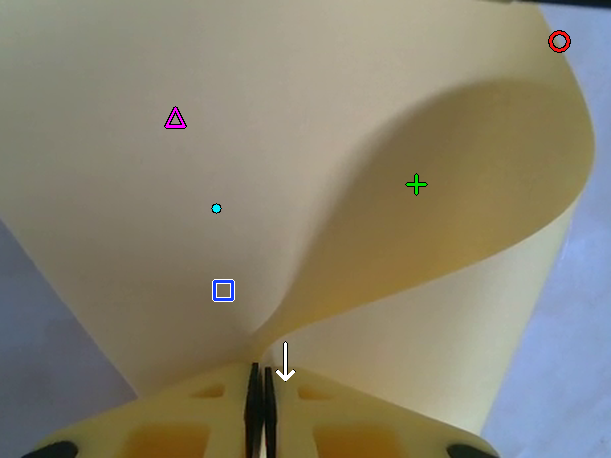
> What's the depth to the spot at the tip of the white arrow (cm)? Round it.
8 centimeters
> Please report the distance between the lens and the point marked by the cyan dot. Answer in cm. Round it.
9 centimeters
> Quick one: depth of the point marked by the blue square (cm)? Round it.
9 centimeters
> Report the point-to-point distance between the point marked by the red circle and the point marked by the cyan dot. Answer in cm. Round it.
8 centimeters
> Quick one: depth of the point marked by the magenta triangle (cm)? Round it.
8 centimeters
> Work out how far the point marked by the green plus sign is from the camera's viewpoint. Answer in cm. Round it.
10 centimeters
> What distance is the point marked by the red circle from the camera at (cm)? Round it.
11 centimeters
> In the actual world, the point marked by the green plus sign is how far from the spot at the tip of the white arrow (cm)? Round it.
4 centimeters
